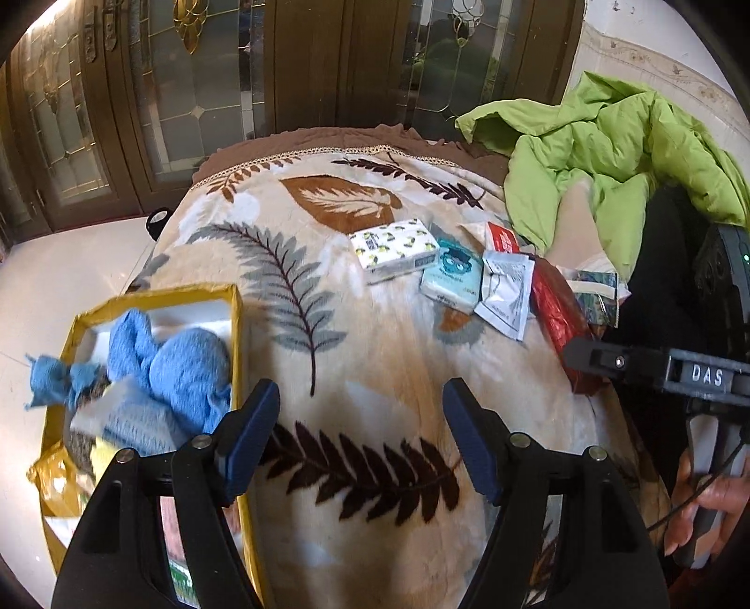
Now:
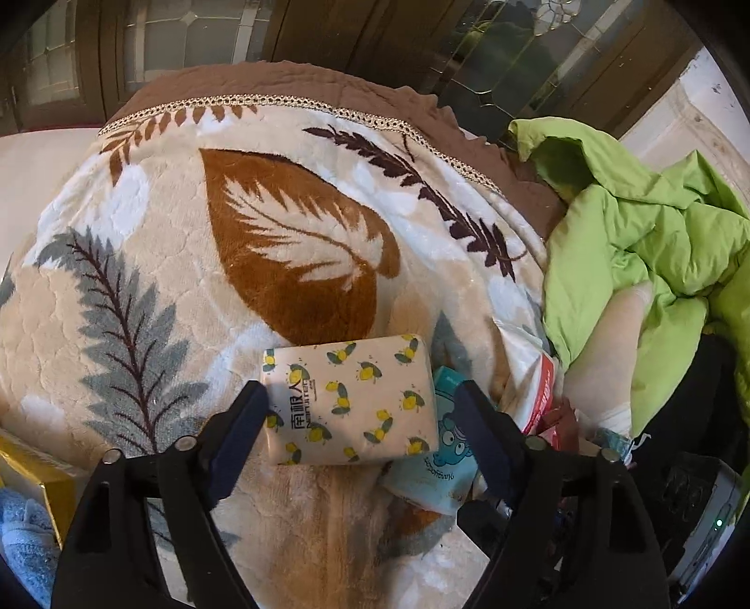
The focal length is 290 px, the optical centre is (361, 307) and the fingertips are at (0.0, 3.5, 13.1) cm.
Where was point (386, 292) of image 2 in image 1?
[397, 214]
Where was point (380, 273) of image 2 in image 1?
[392, 207]
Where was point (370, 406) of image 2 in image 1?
[403, 236]
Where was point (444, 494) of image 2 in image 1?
[461, 289]
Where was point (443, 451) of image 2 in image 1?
[449, 266]
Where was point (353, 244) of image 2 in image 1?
[375, 199]
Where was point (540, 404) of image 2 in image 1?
[504, 243]
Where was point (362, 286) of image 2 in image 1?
[385, 213]
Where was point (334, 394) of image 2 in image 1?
[386, 235]
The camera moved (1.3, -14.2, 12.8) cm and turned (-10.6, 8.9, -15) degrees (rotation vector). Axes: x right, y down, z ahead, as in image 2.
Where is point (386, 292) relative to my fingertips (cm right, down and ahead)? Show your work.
In image 1: (397, 214)
Lens distortion: small
Without the rotation = (397, 214) rotated by (10.6, -8.9, 15) degrees = (385, 160)
Disparity in y = 160 − 292 = -132 px
Pixels from centre = 160 − 307 = -147 px
Depth = (focal length × move down − pixels from centre × move ahead) / disparity = (290 × (-14.2) − (-147) × 12.8) / (-132) = (-4118 − (-1881.6)) / (-132) = -2236.4 / (-132) = 16.9 cm
Right of the camera = (x − centre x) × depth / focal length = (386 − 361) × 16.9 / 290 = 1.5 cm
Down from the camera = (y − centre y) × depth / focal length = (292 − 307) × 16.9 / 290 = -0.9 cm
From the fingertips = (right, down, depth) − fingertips = (1.5, -0.9, 16.9) − (0.0, 3.5, 13.1) = (1.5, -4.4, 3.8) cm
Between the fingers? no
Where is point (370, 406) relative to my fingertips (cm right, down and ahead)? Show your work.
In image 1: (403, 236)
Lens distortion: small
Without the rotation = (403, 236) rotated by (10.6, -8.9, 15) degrees = (384, 186)
Disparity in y = 186 − 406 = -220 px
Pixels from centre = 186 − 307 = -121 px
Depth = (focal length × move down − pixels from centre × move ahead) / disparity = (290 × (-14.2) − (-121) × 12.8) / (-220) = (-4118 − (-1548.8)) / (-220) = -2569.2 / (-220) = 11.7 cm
Right of the camera ≈ 0.4 cm
Down from the camera ≈ 4.2 cm
From the fingertips = (right, down, depth) − fingertips = (0.4, 4.2, 11.7) − (0.0, 3.5, 13.1) = (0.4, 0.7, -1.4) cm
Between the fingers? yes
